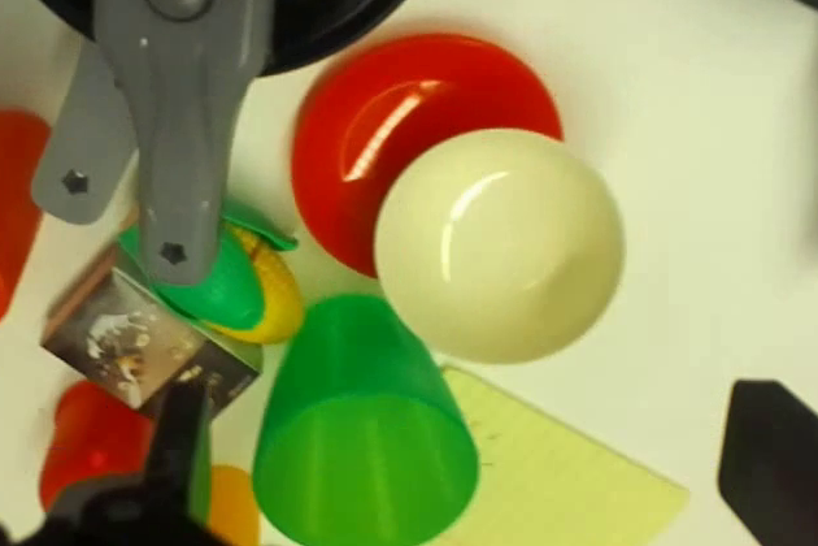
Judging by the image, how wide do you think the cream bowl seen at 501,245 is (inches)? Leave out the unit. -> 3
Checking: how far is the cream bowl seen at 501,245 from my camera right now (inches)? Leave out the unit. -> 13
